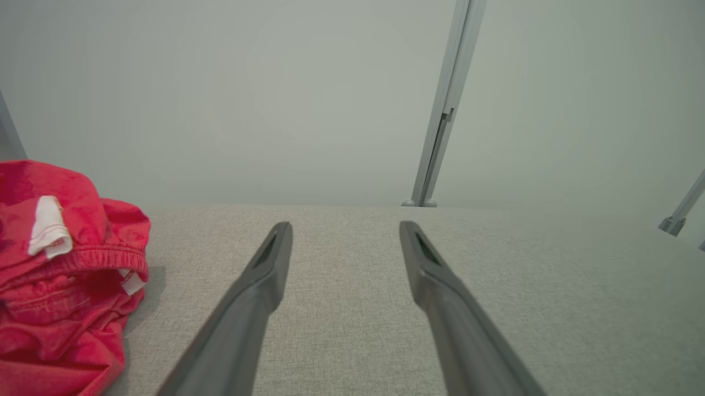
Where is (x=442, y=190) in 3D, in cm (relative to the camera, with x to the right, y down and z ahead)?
(26.7, -6.1, 80.2)

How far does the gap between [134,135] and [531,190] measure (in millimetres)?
1085

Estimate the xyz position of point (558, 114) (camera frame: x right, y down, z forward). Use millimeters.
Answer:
(565, -264, 722)

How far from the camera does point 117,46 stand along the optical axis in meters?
0.511

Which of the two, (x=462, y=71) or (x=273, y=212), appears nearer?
(x=273, y=212)

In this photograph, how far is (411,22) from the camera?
57.2 centimetres

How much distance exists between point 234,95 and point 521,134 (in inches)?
29.26

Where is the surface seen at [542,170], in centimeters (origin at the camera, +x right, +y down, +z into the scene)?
(57.5, -12.1, 80.4)

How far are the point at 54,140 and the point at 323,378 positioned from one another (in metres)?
0.803

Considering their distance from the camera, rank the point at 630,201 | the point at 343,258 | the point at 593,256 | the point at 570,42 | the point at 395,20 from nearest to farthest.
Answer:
the point at 343,258 → the point at 593,256 → the point at 395,20 → the point at 570,42 → the point at 630,201

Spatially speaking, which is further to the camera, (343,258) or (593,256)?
(593,256)

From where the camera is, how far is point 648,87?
0.705 meters

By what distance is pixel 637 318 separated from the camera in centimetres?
27.4

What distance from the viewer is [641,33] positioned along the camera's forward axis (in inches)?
24.71

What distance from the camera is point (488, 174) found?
2.591ft

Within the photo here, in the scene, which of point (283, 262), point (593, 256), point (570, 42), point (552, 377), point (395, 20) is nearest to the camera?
point (283, 262)

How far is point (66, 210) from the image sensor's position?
183mm

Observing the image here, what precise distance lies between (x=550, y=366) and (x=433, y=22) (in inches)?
25.57

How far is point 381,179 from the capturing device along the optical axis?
744 millimetres

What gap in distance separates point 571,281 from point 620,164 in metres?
0.815

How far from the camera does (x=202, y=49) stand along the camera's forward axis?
539 millimetres

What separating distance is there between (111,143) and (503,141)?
3.220 feet

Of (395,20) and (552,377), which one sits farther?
(395,20)
